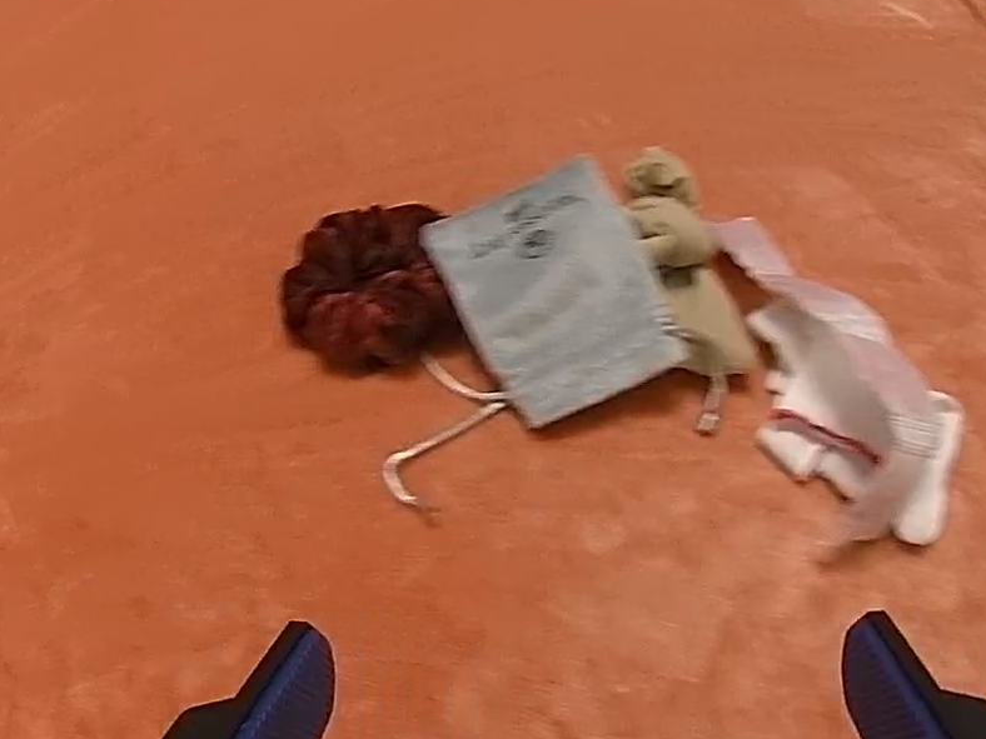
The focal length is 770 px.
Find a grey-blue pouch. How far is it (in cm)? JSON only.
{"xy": [556, 290], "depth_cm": 30.0}
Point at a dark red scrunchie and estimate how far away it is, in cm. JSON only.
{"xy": [353, 285], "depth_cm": 30.2}
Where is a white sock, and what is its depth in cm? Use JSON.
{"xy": [921, 464], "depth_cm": 28.5}
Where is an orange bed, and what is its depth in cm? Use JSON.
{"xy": [80, 163], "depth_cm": 33.5}
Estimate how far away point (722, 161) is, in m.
0.415
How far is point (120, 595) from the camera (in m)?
0.230
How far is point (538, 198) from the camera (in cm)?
30.3
